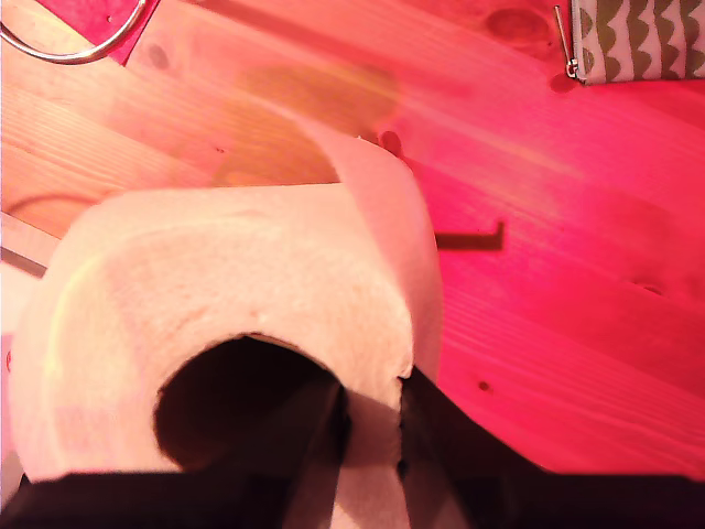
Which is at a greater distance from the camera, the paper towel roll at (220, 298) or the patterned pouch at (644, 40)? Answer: The patterned pouch
